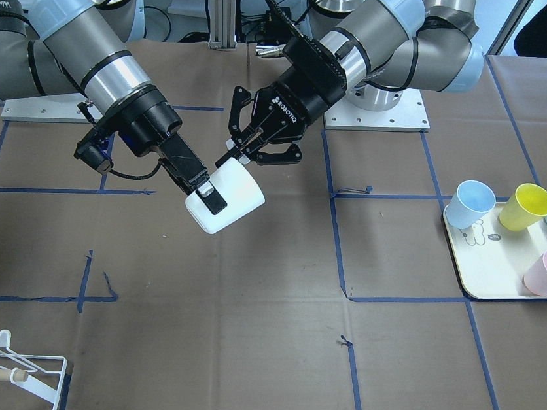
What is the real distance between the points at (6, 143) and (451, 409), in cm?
104.1
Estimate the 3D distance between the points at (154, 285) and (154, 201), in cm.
19.1
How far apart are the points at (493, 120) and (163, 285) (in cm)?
88.2
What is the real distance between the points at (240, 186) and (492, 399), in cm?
59.5
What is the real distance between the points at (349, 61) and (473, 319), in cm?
56.2
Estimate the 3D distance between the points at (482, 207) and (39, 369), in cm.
88.2
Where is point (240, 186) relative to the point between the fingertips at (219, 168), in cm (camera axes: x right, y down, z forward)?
2.9, 2.7, -3.4
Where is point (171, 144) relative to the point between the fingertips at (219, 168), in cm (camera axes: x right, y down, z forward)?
-4.8, -1.5, -8.5
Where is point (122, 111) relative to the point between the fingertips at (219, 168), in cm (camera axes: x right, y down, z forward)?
-11.1, -5.9, -6.1
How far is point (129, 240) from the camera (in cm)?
90.8
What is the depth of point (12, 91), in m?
0.626
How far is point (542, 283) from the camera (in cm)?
84.9
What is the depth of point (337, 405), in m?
0.770
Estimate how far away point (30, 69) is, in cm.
61.3
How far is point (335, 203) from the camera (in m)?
0.978
